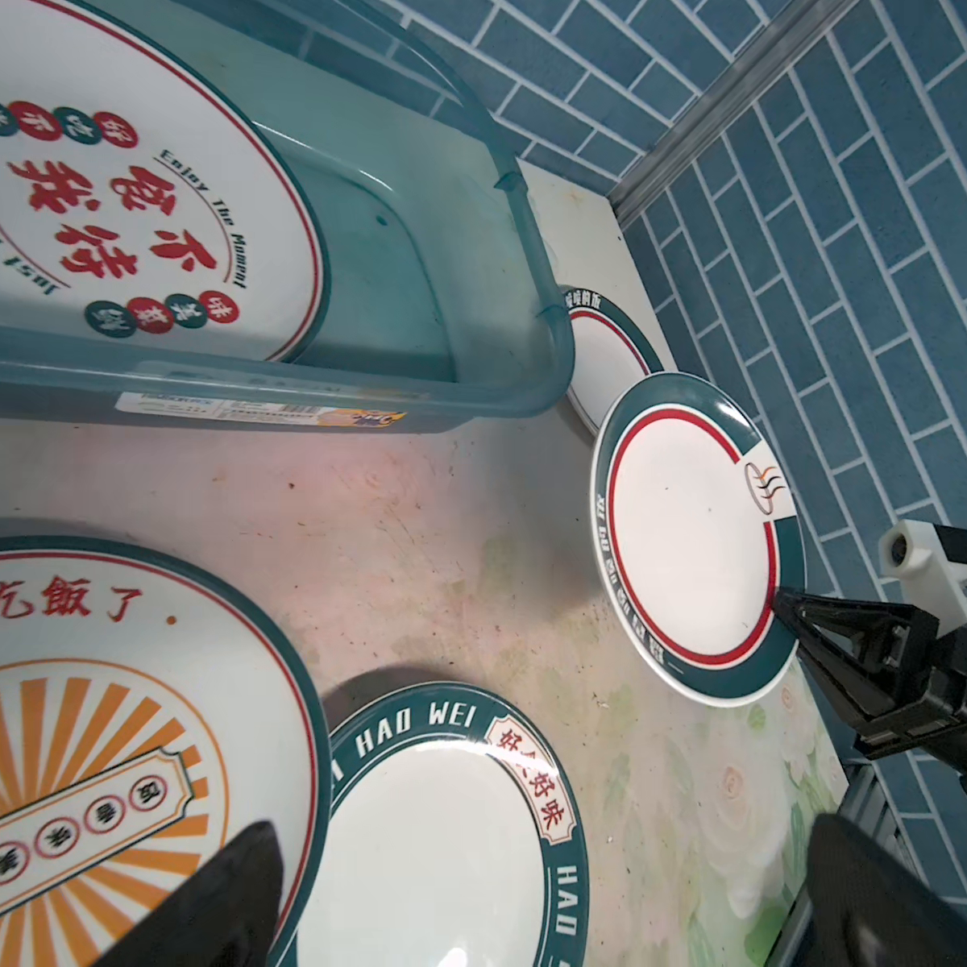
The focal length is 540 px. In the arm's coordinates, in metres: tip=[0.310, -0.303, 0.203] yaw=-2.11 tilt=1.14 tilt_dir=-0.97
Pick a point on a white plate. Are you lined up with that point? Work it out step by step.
White plate: at (34, 179)
Spot straight below the gripper: (230, 835)
Error right in the image ≈ -0.146 m
Error up in the image ≈ 0.239 m
Image right, in the arm's axes = (cos(yaw), sin(yaw)) = (cos(-2.11), sin(-2.11)) = (-0.513, -0.858)
Image up, in the arm's axes = (-sin(yaw), cos(yaw)) = (0.858, -0.513)
Move = error right × image right + error up × image up = -0.146 × (-0.513, -0.858) + 0.239 × (0.858, -0.513) = (0.280, 0.003) m
Goal = tip + move = (0.310, -0.303) + (0.280, 0.003) = (0.590, -0.300) m
Length of the move = √(0.280² + 0.003²) = 0.280 m
Lined up (within 0.02 m)? 0.280 ≥ 0.02, so no
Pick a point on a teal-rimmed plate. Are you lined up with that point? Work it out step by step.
Teal-rimmed plate: at (695, 525)
Spot straight below the gripper: (230, 835)
Error right in the image ≈ 0.180 m
Error up in the image ≈ 0.149 m
Image right, in the arm's axes = (cos(yaw), sin(yaw)) = (cos(-2.11), sin(-2.11)) = (-0.513, -0.858)
Image up, in the arm's axes = (-sin(yaw), cos(yaw)) = (0.858, -0.513)
Move = error right × image right + error up × image up = 0.180 × (-0.513, -0.858) + 0.149 × (0.858, -0.513) = (0.036, -0.231) m
Goal = tip + move = (0.310, -0.303) + (0.036, -0.231) = (0.346, -0.534) m
Length of the move = √(0.036² + (-0.231)²) = 0.234 m
Lined up (within 0.02 m)? 0.234 ≥ 0.02, so no
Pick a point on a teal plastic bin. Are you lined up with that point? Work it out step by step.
Teal plastic bin: at (442, 337)
Spot straight below the gripper: (230, 835)
Error right in the image ≈ 0.063 m
Error up in the image ≈ 0.299 m
Image right, in the arm's axes = (cos(yaw), sin(yaw)) = (cos(-2.11), sin(-2.11)) = (-0.513, -0.858)
Image up, in the arm's axes = (-sin(yaw), cos(yaw)) = (0.858, -0.513)
Move = error right × image right + error up × image up = 0.063 × (-0.513, -0.858) + 0.299 × (0.858, -0.513) = (0.224, -0.207) m
Goal = tip + move = (0.310, -0.303) + (0.224, -0.207) = (0.534, -0.510) m
Length of the move = √(0.224² + (-0.207)²) = 0.305 m
Lined up (within 0.02 m)? 0.305 ≥ 0.02, so no
